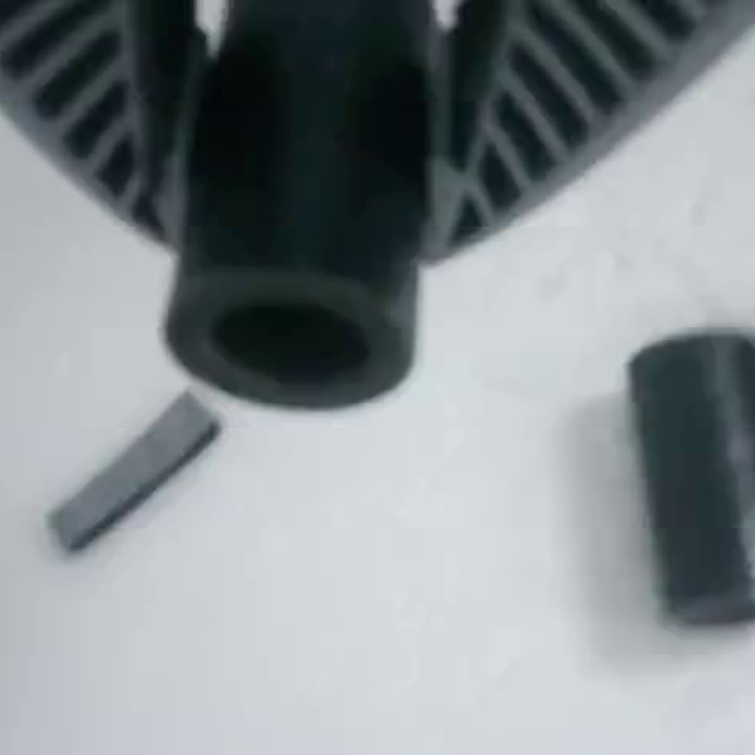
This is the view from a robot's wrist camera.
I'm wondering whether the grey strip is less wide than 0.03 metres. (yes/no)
Yes
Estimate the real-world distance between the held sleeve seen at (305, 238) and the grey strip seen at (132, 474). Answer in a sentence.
Going straight from the held sleeve to the grey strip covers 0.131 metres.
